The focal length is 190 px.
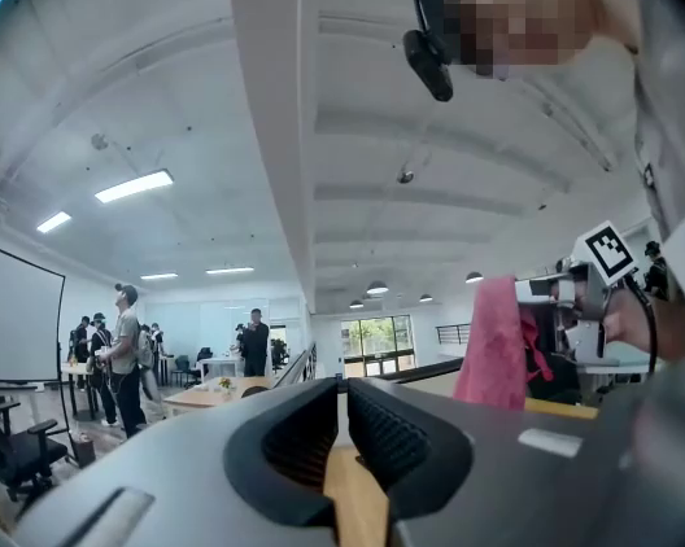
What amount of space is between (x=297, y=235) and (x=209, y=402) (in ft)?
5.408

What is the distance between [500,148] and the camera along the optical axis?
246.2 cm

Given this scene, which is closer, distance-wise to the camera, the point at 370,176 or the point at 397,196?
the point at 370,176

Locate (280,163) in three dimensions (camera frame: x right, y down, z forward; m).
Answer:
(-0.346, -0.622, 1.011)

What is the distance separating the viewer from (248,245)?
4874 millimetres

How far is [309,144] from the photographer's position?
8.212 feet

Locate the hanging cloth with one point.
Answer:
(494,346)

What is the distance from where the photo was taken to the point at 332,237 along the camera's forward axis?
501.6 centimetres

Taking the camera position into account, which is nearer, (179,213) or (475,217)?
(179,213)

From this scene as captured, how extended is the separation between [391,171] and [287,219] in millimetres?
2558

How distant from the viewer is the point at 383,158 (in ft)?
9.649

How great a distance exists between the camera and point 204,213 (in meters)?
3.427

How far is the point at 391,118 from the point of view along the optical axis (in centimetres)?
219.9

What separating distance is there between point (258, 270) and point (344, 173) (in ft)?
12.796

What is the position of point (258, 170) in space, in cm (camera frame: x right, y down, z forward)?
(-132.6, -165.8, 282.0)

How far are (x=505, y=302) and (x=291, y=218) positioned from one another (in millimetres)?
1580

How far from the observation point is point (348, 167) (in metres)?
3.090

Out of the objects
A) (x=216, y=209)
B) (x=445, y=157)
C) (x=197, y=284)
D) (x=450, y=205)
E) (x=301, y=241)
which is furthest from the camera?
(x=197, y=284)
